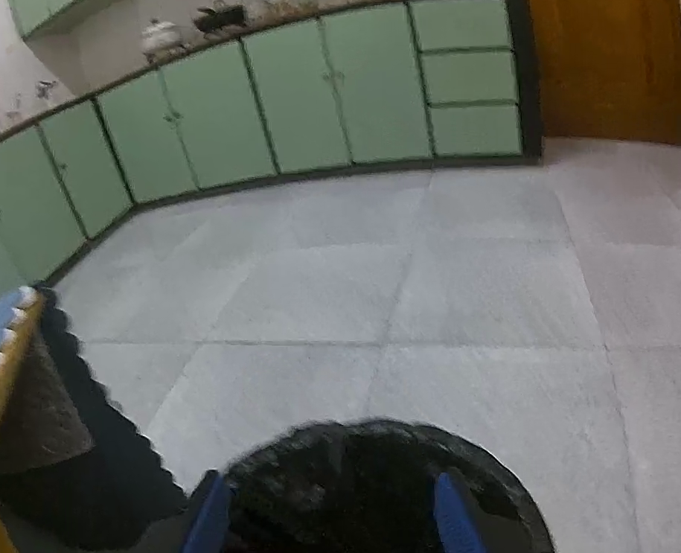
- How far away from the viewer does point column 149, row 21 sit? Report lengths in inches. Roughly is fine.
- 94 in
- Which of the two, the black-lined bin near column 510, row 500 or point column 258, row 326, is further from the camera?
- point column 258, row 326
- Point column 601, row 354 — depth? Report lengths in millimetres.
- 852 mm
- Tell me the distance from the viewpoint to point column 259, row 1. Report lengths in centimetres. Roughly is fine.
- 184 cm
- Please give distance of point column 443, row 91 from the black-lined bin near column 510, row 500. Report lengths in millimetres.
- 1768 mm
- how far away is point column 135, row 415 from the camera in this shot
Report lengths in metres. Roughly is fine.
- 0.98 m
